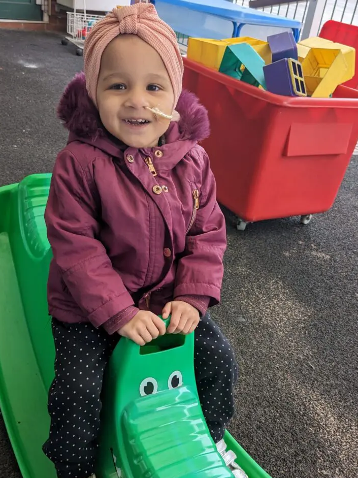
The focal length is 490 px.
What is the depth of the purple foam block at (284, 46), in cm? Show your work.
Endpoints: (288, 31), (294, 59)
Actual span: about 8.2 cm
Apparent span = sqrt((294 - 288)^2 + (59 - 31)^2) = 29 px
Distance = focal length * actual span / apparent span = 490 * 8.2 / 29 = 138.6 cm
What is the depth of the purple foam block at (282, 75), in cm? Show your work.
Endpoints: (264, 78), (303, 78)
Actual span: about 10.4 cm
Apparent span = 303 - 264 = 39 px
Distance = focal length * actual span / apparent span = 490 * 10.4 / 39 = 130.7 cm
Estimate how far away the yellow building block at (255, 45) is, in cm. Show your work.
Endpoints: (222, 40), (271, 59)
Actual span: about 15.7 cm
Apparent span = sqrt((271 - 222)^2 + (59 - 40)^2) = 53 px
Distance = focal length * actual span / apparent span = 490 * 15.7 / 53 = 145.2 cm
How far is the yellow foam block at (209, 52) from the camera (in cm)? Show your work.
Endpoints: (186, 52), (224, 52)
Actual span: about 11.9 cm
Apparent span = 224 - 186 = 38 px
Distance = focal length * actual span / apparent span = 490 * 11.9 / 38 = 153.4 cm
